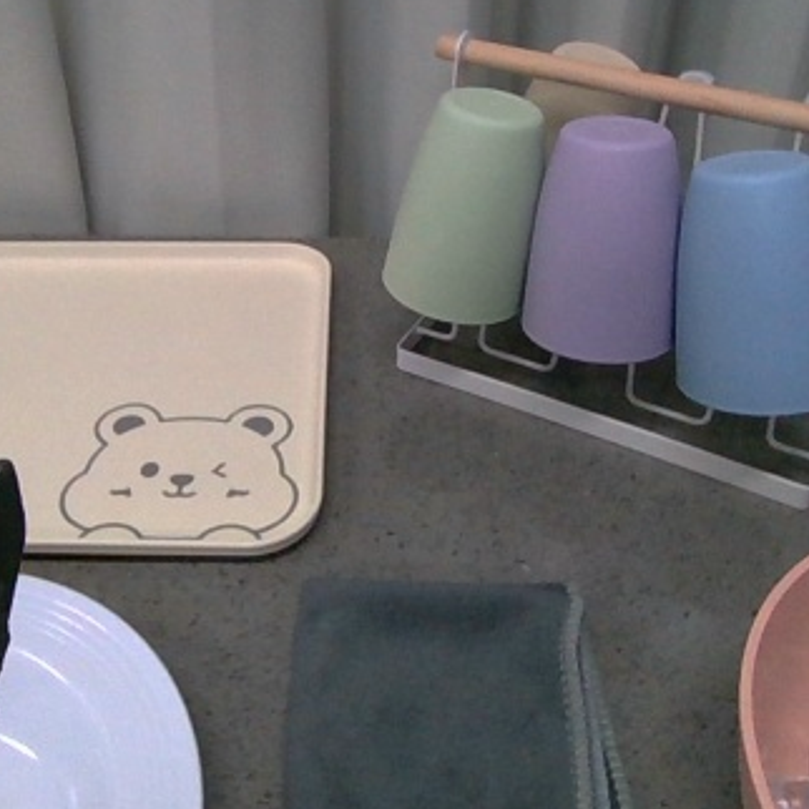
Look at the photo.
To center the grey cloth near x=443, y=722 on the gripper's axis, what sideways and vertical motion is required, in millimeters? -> Right: 34 millimeters, then down: 264 millimeters
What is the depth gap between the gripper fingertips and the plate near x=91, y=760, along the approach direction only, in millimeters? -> 142 millimeters
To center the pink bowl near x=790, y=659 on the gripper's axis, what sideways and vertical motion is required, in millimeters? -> Right: 142 millimeters, then down: 206 millimeters
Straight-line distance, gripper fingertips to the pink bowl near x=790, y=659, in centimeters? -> 28.7 centimeters
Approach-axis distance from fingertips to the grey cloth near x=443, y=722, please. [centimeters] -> 16.0 centimeters
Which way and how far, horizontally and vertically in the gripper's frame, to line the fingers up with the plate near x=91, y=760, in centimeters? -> Left: 9.4 centimeters, then down: 26.1 centimeters
